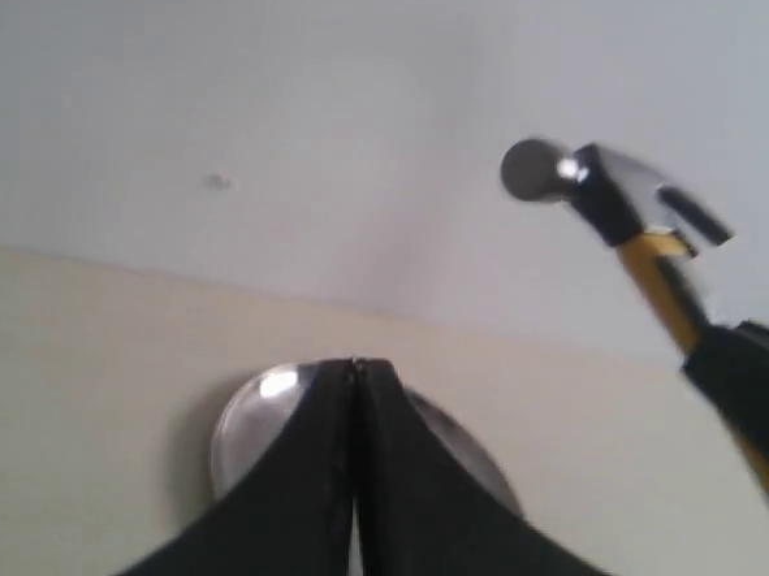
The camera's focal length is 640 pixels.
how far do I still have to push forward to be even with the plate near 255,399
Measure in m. 0.346 metres
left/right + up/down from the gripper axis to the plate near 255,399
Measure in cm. 8.0 centimetres left, 24.0 centimetres down
